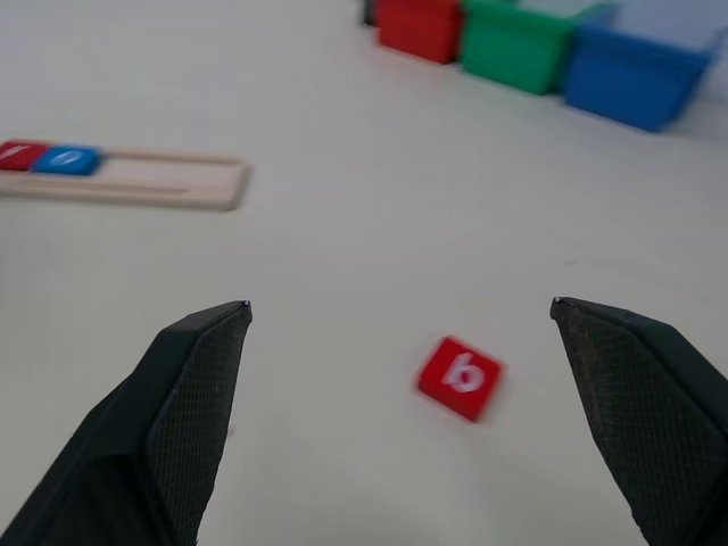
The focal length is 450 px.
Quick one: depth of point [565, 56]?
46.2 centimetres.
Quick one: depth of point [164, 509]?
6.1 centimetres.
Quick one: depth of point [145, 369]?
6.7 centimetres.
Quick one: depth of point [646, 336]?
7.4 centimetres.
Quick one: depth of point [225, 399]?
8.7 centimetres.
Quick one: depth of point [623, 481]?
7.7 centimetres.
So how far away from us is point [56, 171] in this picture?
29.4 centimetres.
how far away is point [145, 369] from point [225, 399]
2.3 centimetres.
